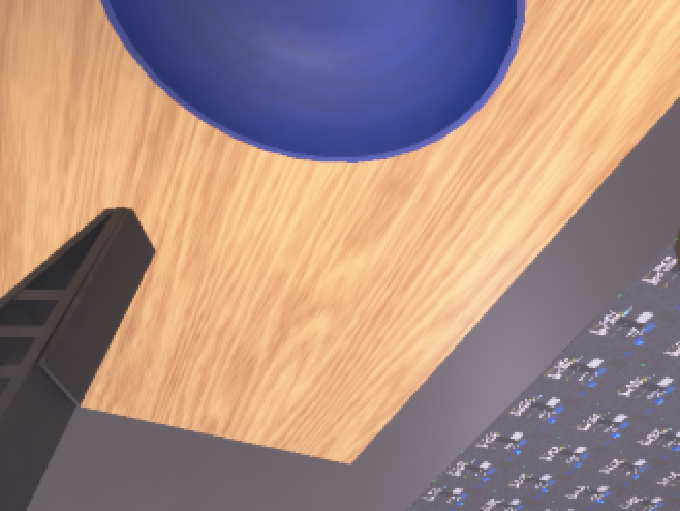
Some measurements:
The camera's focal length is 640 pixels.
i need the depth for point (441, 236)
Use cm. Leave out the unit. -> 34.4
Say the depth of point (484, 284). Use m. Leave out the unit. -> 0.369
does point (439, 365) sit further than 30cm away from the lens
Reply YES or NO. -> YES
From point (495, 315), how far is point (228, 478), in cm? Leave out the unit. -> 32.4
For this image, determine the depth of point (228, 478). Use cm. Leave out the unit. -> 61.4
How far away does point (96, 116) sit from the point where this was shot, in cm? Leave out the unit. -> 31.5
